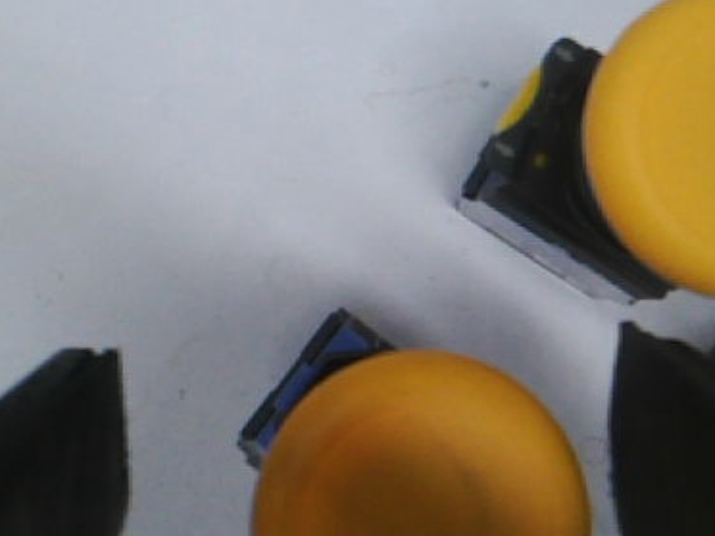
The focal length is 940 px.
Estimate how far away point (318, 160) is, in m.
0.186
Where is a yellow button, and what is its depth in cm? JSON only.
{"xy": [421, 521], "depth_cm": 10.6}
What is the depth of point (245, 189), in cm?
18.4
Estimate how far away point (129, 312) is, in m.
0.179
